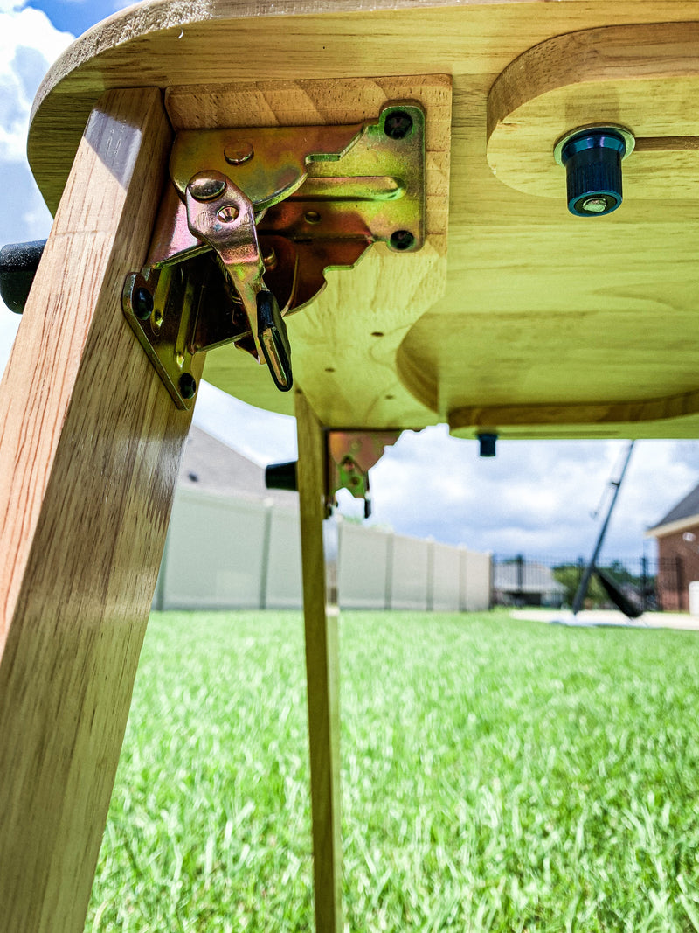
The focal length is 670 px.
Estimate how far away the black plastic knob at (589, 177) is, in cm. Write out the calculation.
Endpoints: (593, 128), (593, 215)
Physical size ≈ 4.7 cm
Size in pixels = 215 - 128 = 87 px
Depth = focal length * physical size / size in pixels = 670 * 4.7 / 87 = 36.2 cm
